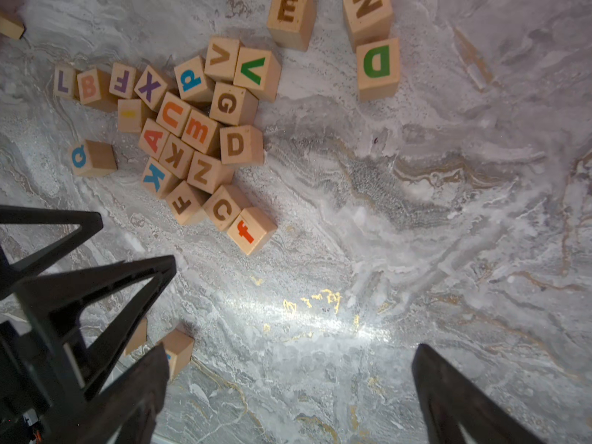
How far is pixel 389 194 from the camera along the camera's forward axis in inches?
8.63

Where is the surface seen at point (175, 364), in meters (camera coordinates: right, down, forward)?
(-0.126, 0.139, 0.259)

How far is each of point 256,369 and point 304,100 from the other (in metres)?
0.260

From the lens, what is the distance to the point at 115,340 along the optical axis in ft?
0.448

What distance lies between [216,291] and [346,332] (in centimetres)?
14.1

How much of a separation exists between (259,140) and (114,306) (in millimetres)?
273

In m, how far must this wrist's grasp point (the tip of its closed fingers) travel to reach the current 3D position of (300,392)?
0.199

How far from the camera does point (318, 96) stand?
0.224 metres

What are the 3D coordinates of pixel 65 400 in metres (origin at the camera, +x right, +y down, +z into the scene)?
(-0.103, 0.074, 0.109)

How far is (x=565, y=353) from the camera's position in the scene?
0.201 m

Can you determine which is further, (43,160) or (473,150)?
(43,160)

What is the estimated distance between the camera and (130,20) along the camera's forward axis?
0.263 m

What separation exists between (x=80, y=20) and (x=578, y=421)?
0.600 meters

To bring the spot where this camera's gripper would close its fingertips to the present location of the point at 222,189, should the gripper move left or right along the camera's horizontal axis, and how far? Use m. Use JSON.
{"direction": "left", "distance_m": 0.063}

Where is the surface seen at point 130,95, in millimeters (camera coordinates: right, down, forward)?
(-164, -117, 239)

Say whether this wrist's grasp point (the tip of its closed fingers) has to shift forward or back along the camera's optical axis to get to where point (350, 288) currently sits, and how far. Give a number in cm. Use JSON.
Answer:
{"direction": "forward", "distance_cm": 14.0}

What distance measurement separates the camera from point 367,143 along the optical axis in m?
0.219

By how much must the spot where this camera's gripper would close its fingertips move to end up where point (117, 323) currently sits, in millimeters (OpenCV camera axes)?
(-101, 6, 46)

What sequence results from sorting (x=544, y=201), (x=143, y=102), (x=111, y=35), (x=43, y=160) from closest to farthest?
(x=544, y=201) → (x=143, y=102) → (x=111, y=35) → (x=43, y=160)

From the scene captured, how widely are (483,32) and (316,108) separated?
0.133 m

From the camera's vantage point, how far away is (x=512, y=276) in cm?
20.4

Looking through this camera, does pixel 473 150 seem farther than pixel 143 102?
No

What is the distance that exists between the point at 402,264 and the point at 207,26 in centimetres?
28.2

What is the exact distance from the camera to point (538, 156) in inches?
7.55

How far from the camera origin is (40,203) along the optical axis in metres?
0.324

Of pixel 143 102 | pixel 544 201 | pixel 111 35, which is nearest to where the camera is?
pixel 544 201
